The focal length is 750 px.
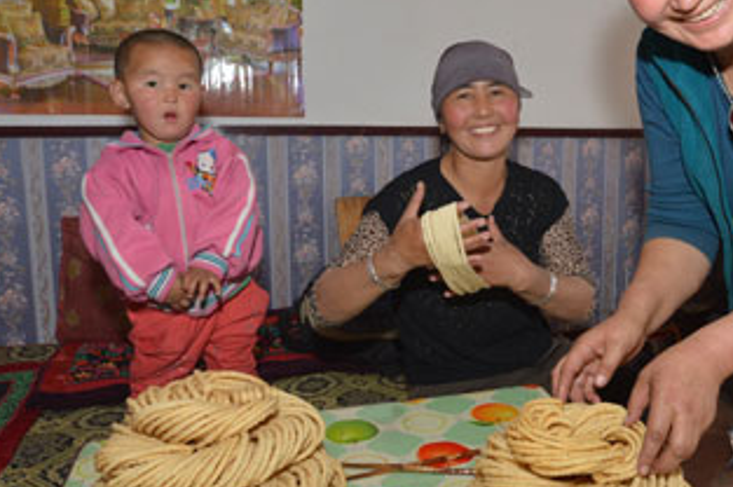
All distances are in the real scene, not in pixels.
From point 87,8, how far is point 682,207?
8.47ft

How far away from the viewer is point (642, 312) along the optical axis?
116 centimetres

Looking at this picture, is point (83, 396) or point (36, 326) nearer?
point (83, 396)

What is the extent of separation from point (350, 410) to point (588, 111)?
2.72 metres

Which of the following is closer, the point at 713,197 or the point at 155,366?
the point at 713,197

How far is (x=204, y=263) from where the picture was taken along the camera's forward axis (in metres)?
2.18

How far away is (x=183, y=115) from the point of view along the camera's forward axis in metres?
2.27

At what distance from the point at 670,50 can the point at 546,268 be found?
831mm

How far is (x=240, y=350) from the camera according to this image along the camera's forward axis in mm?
2341

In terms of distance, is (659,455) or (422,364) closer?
(659,455)

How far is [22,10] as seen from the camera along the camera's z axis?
306 cm

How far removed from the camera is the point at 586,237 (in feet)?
12.2

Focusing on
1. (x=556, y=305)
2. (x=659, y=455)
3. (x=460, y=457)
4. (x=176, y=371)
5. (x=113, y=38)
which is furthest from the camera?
(x=113, y=38)

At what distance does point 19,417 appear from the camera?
7.94 ft

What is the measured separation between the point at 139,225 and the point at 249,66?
4.23 ft

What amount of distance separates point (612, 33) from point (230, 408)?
130 inches

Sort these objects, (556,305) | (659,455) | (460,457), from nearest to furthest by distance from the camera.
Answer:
(659,455), (460,457), (556,305)

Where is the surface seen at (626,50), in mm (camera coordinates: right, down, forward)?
(1316, -978, 3666)

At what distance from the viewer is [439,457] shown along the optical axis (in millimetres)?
1142

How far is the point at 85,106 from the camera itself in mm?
3166

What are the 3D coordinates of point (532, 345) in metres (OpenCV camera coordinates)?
(0.46, 0.28, 2.02)

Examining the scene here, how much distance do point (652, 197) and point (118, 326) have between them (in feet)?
7.65

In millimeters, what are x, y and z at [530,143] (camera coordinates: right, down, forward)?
(794, -480, 3556)
